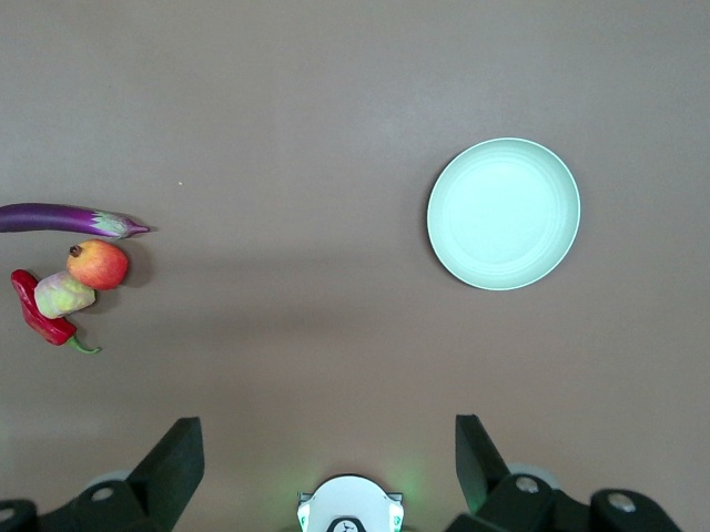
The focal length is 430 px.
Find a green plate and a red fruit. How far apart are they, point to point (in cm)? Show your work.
Green plate: pixel (504, 202), depth ≈ 64.1 cm
Red fruit: pixel (97, 263), depth ≈ 63.2 cm
Gap across the image ≈ 61.2 cm
Depth gap = 64.1 - 63.2 = 0.9 cm
Distance = √(gap across the image² + depth gap²) = √(61.2² + 0.9²) = 61.2 cm
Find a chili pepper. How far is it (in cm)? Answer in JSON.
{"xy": [58, 331], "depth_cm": 68.4}
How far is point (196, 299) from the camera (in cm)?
69.9
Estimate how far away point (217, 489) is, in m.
0.773
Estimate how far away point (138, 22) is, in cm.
61.6
